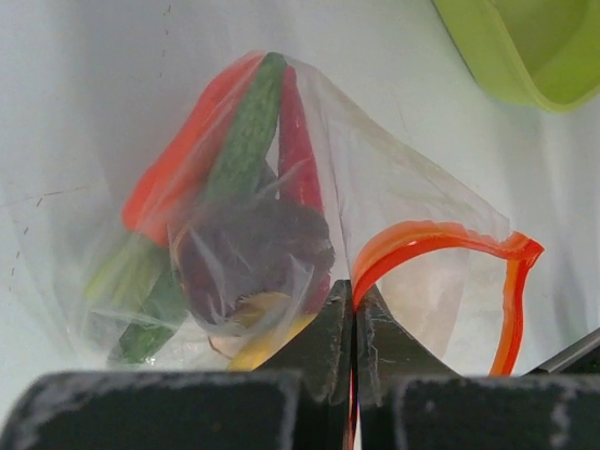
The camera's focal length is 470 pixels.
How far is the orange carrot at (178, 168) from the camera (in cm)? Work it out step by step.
True size ≈ 14.9 cm
Endpoints: (141, 232), (243, 58)
Size in the image = √((243 - 141)² + (232 - 58)²) = 202 px
Depth = focal length · true size / size in the image = 470 · 14.9 / 202 = 34.7 cm
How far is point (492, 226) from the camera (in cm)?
50.0
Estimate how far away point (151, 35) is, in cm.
32.0
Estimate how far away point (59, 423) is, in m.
0.032
